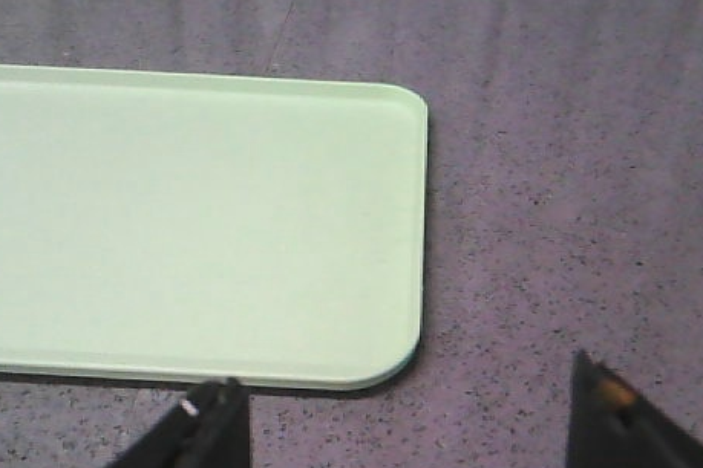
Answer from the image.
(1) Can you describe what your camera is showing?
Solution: A pale green, round-cornered tray with nothing on it lies on a speckled purplish-grey surface, with two dark, blurry gripper fingers at the bottom edge.
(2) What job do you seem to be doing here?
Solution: It isn't clear, but I may be about to place something on the tray or pick something up nearby.
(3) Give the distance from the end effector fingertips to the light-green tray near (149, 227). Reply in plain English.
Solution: The light-green tray near (149, 227) lies roughly 324 millimetres from the fingertips.
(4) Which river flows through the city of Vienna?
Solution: The Danube flows through Vienna.
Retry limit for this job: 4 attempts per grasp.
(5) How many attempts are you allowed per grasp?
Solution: I am allowed 4 attempts per grasp.
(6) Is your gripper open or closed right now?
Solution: It looks open.
